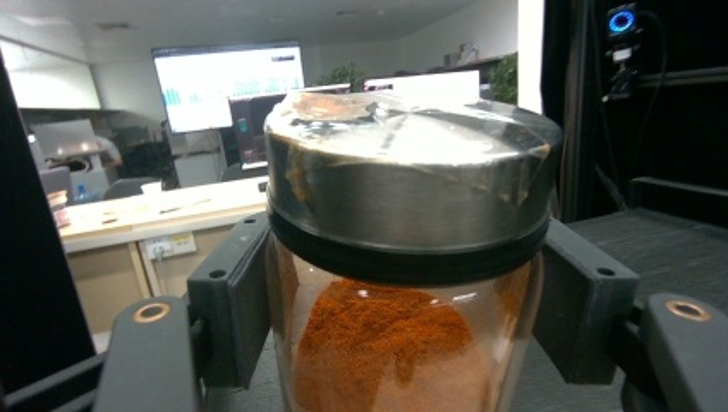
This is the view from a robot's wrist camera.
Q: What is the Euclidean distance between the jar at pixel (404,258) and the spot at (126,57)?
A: 5.909 m
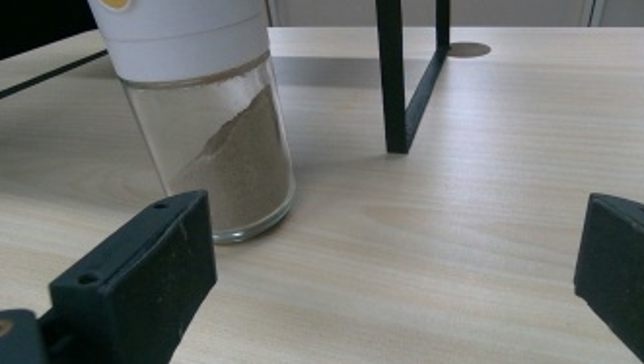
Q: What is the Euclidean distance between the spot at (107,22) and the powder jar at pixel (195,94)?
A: 0.048 m
